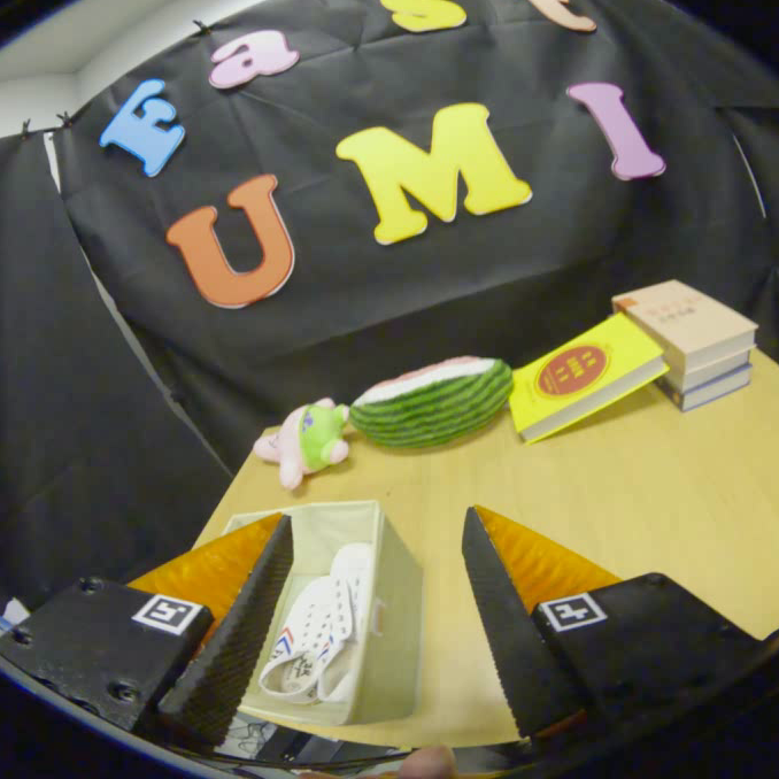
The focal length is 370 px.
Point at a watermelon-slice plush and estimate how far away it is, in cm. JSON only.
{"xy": [419, 409], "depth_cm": 58.9}
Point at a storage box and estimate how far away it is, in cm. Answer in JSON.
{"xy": [328, 524], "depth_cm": 36.7}
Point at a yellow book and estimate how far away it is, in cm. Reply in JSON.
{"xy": [603, 363], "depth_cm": 52.4}
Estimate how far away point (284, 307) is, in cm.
81.8
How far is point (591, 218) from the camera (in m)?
0.645
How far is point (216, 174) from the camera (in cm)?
66.7
